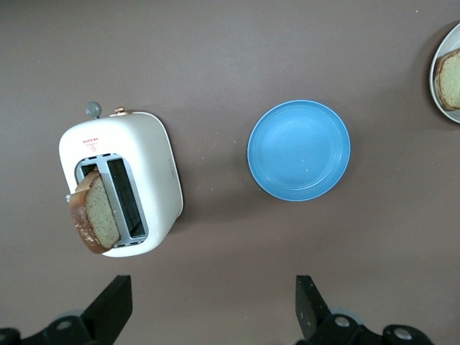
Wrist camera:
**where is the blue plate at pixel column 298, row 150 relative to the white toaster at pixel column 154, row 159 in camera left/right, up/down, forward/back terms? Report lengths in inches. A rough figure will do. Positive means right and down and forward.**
+10, -1, +4

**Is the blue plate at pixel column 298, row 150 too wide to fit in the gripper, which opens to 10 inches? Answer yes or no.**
no

